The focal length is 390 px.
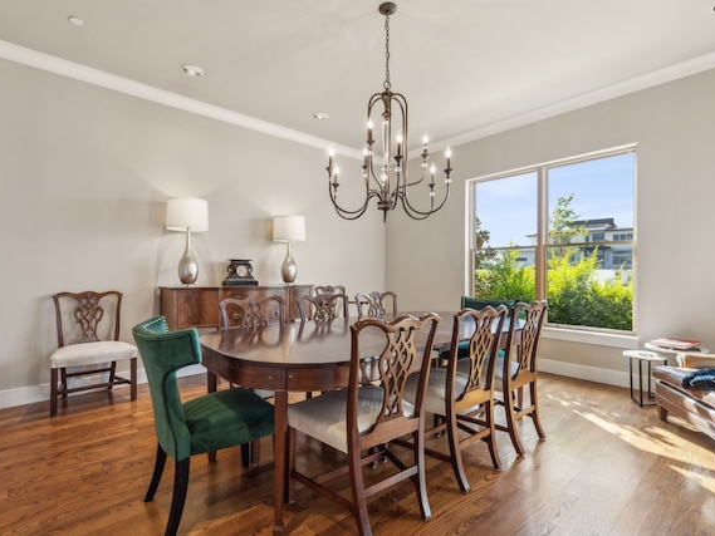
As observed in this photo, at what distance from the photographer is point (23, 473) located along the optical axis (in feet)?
7.09

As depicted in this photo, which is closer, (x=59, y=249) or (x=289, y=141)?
(x=59, y=249)

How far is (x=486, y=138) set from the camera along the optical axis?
5.09 m

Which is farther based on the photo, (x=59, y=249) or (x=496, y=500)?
(x=59, y=249)

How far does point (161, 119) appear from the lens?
4.01 meters

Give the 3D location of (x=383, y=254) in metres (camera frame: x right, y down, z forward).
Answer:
(0.43, -0.23, 6.39)

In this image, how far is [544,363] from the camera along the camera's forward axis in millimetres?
4566

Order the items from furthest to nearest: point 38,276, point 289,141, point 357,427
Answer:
point 289,141 → point 38,276 → point 357,427

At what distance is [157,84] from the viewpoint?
12.6ft

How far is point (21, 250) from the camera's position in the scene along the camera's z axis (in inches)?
128

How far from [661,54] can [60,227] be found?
18.2 feet

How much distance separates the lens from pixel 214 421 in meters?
1.77

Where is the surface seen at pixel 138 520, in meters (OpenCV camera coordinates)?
(-1.02, 1.17, 1.76)

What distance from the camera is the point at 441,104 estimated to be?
170 inches

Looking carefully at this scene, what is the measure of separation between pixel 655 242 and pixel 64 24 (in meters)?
5.42

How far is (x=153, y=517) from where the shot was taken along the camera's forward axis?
1.78 metres

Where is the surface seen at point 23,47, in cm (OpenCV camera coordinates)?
(-282, -186, 318)

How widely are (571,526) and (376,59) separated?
3497 mm

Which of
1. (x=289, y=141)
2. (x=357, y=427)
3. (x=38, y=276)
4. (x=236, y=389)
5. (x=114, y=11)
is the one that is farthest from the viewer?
(x=289, y=141)

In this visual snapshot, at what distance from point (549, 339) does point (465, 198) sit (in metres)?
2.09

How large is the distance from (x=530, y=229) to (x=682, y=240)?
148cm

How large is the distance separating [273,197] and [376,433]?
3.80 m
